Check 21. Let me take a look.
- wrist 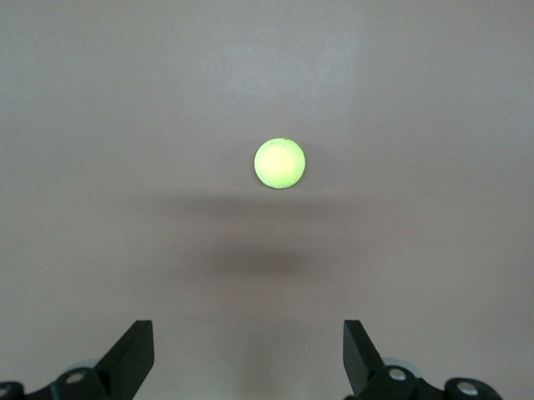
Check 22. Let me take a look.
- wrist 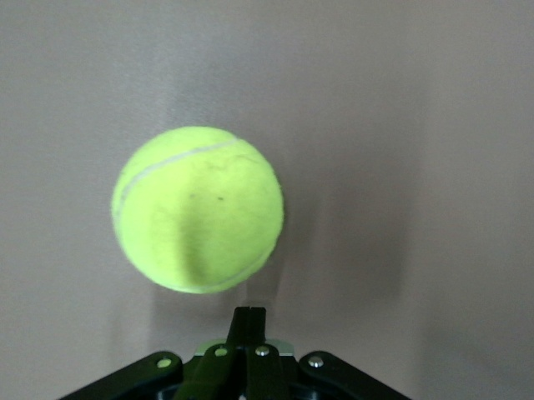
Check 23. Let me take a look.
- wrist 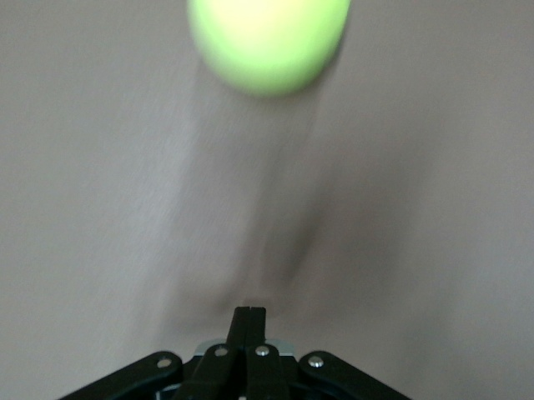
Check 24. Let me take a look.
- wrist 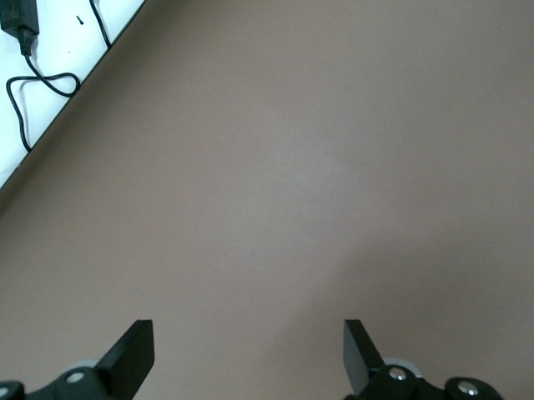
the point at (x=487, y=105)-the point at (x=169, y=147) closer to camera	The point at (x=487, y=105)
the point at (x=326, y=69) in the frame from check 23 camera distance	16.5 cm
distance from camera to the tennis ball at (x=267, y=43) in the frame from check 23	15.0 cm
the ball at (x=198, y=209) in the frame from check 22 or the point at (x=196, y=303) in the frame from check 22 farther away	The point at (x=196, y=303) in the frame from check 22
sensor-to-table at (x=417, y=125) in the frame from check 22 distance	16.8 cm
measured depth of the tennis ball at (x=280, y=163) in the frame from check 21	40.2 cm
